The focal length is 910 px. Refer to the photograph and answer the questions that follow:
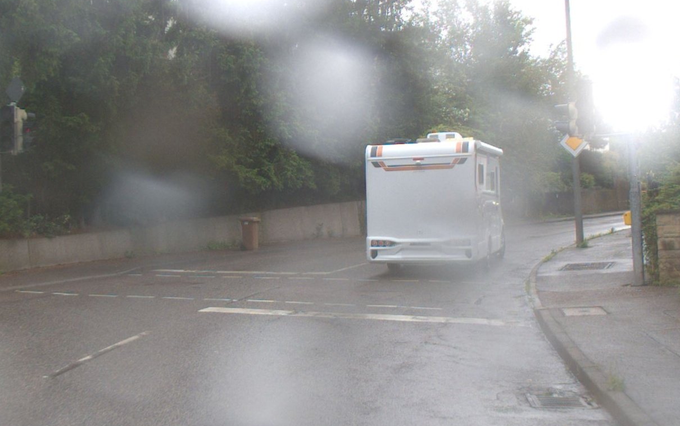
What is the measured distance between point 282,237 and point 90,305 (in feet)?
60.6

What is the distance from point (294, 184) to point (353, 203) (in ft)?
22.9

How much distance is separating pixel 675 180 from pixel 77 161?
14.0m

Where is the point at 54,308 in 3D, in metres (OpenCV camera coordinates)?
(-4.13, 1.32, 12.89)

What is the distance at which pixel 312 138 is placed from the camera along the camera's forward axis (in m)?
31.1

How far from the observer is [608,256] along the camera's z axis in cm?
2087

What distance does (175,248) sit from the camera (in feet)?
83.7

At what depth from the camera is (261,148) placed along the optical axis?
92.6 feet

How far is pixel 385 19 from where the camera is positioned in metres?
38.0

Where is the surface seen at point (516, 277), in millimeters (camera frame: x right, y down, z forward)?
(3415, 1184, 18001)

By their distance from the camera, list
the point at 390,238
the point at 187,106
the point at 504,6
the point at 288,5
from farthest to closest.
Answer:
the point at 504,6 > the point at 288,5 > the point at 187,106 > the point at 390,238

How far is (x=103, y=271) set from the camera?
63.1 feet

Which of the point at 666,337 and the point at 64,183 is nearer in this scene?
the point at 666,337

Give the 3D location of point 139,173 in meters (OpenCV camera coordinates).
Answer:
(-5.45, -1.02, 24.32)

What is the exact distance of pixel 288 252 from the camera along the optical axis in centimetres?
2729

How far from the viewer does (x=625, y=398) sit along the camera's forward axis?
7115 mm

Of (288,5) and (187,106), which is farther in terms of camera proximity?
(288,5)

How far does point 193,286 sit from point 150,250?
27.7 ft

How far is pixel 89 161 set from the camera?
22.3 m

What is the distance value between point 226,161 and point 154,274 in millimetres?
7362

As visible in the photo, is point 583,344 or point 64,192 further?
point 64,192

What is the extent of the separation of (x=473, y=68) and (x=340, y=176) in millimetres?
23102

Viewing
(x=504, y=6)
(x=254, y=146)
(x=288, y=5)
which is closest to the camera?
(x=254, y=146)
